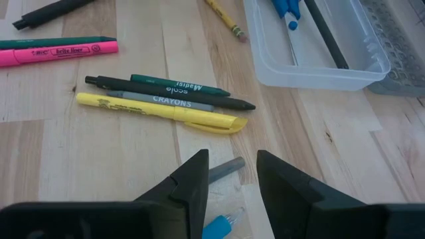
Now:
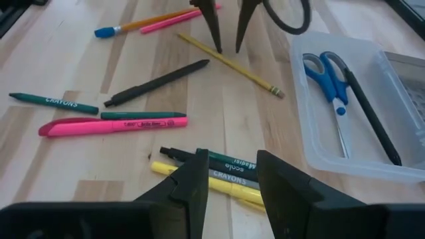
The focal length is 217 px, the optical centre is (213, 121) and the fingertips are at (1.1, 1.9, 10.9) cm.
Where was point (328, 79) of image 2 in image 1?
out of view
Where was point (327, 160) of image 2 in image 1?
[276, 71]
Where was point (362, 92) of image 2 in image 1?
[314, 2]
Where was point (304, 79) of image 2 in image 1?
out of view
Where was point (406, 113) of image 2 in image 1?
[355, 20]
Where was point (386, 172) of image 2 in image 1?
[334, 78]
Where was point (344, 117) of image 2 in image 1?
[296, 31]
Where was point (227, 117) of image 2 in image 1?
[168, 40]
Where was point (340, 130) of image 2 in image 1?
[291, 44]
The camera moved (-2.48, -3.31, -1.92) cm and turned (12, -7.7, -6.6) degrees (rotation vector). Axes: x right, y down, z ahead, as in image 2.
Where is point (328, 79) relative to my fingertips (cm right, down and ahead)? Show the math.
In image 1: out of view, so can't triangulate
Depth by eye: about 29.4 cm
Right of the camera = (x - centre x) * depth / focal length = (328 - 213) * 29.4 / 217 = 15.6 cm
Down from the camera = (y - centre y) * depth / focal length = (79 - 121) * 29.4 / 217 = -5.7 cm
Offset = (right, down, depth) - fingertips = (15.6, -5.7, 29.4) - (1.1, 1.9, 10.9) = (14.5, -7.6, 18.5) cm
Between the fingers? no
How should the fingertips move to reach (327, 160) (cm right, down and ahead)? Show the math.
In image 1: (276, 71)
Lens distortion: small
Corrected for the turn = (276, 71) rotated by (-12, 7.7, 6.6) degrees = (310, 125)
Disparity in y = 125 - 160 = -35 px
Pixels from centre = 125 - 121 = 4 px
Depth = (focal length * move down - pixels from centre * move ahead) / disparity = (217 * (-3.31) - 4 * (-1.92)) / (-35) = (-718.27 - (-7.68)) / (-35) = -710.59 / (-35) = 20.3 cm
Right of the camera: about 10.8 cm
Down from the camera: about 3.8 cm
Offset = (right, down, depth) - fingertips = (10.8, 3.8, 20.3) - (1.1, 1.9, 10.9) = (9.7, 1.9, 9.4) cm
Between the fingers? no
